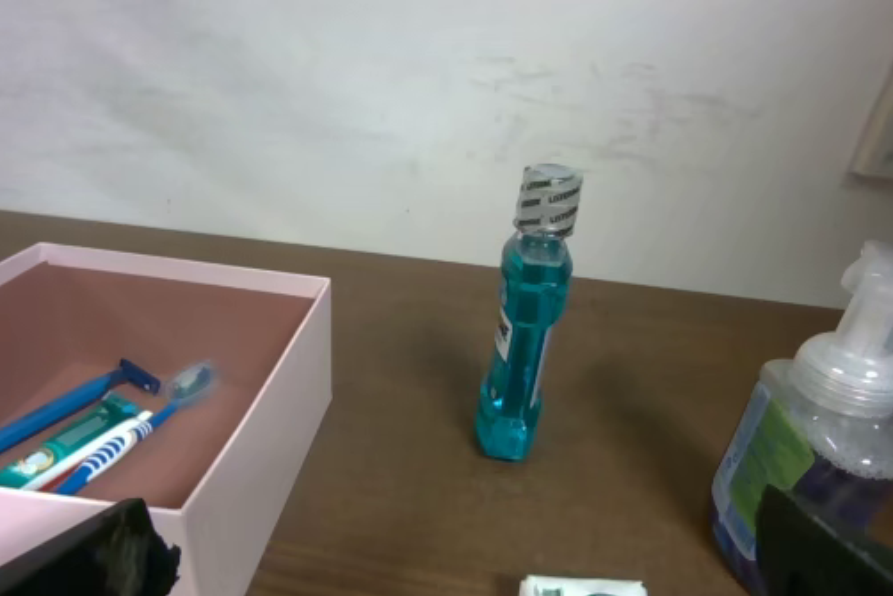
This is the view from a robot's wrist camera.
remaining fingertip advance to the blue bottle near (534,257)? Still 21.5 centimetres.
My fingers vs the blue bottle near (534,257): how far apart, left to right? 5.1 centimetres to the right.
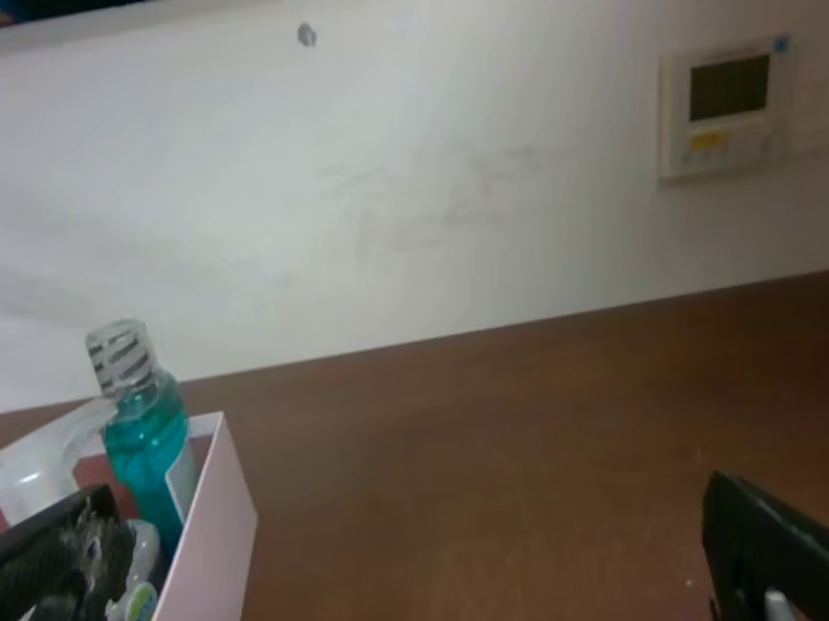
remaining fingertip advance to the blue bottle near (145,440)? Still 16.9 centimetres.
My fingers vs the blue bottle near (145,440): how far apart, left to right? 13.1 centimetres to the left.
